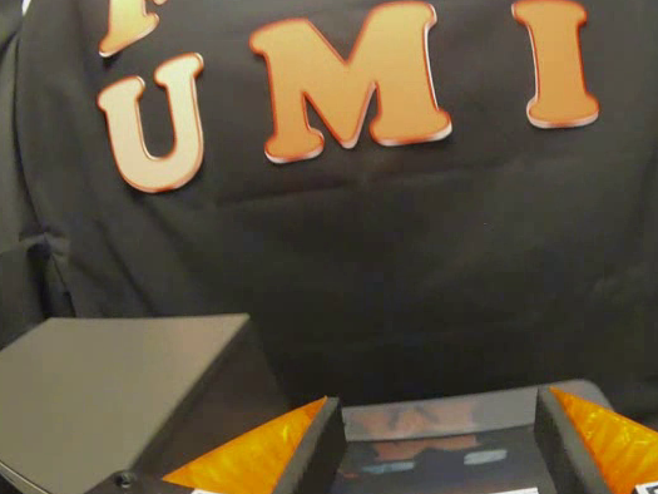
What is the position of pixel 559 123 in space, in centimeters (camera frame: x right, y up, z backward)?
(45.4, 29.4, -70.3)

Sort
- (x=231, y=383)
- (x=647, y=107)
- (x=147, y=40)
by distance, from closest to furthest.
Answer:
(x=231, y=383) < (x=647, y=107) < (x=147, y=40)

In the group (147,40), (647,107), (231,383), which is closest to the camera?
(231,383)

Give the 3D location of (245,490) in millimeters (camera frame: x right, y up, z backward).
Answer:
(-27, -72, -89)

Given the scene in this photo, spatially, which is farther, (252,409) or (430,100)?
(430,100)

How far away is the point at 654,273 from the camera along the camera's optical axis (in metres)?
0.755

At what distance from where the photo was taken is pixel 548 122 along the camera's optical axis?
0.707m

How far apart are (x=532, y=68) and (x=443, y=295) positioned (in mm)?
585

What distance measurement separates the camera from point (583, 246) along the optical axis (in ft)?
2.517

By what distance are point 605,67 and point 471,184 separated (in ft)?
1.416

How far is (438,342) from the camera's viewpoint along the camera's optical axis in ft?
2.897

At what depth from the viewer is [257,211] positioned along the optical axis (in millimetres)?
878

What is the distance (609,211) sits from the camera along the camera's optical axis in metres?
0.733

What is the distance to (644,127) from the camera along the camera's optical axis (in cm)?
66.1

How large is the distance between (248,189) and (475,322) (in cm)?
59.6

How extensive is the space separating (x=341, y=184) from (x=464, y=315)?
416mm

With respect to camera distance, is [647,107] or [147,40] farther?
[147,40]

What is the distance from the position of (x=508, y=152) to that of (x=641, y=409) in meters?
0.978

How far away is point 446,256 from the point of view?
0.824 meters

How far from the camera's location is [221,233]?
91.2cm

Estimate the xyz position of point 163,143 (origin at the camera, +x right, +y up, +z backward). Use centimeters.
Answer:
(-40.2, 26.6, -88.7)

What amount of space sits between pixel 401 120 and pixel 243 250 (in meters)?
0.462

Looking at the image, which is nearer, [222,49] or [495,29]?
[495,29]
